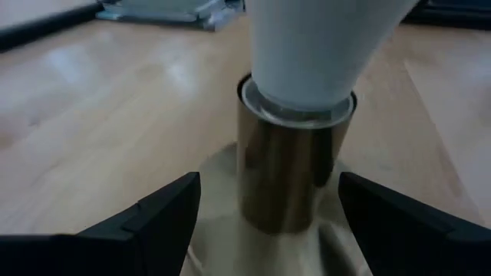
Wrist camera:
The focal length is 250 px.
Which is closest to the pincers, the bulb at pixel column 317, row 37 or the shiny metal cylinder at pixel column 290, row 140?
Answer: the shiny metal cylinder
